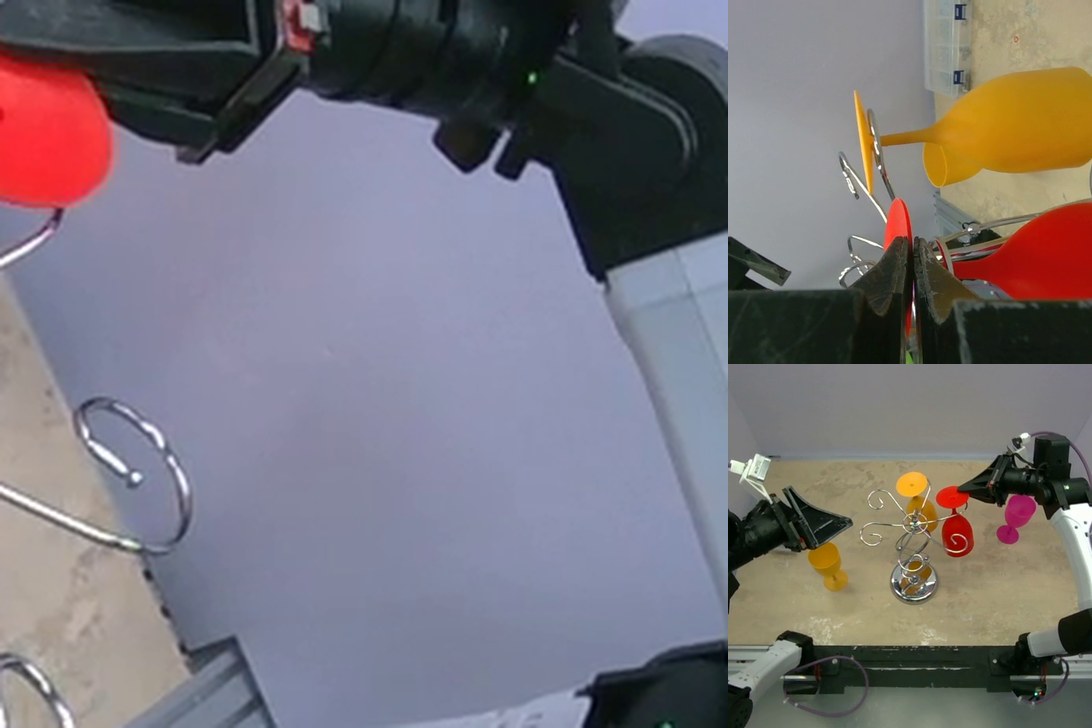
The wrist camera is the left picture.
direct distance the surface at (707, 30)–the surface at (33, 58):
19.8 inches
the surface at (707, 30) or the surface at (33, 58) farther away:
the surface at (707, 30)
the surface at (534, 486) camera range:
34.7 inches
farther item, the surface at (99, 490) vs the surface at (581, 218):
the surface at (99, 490)
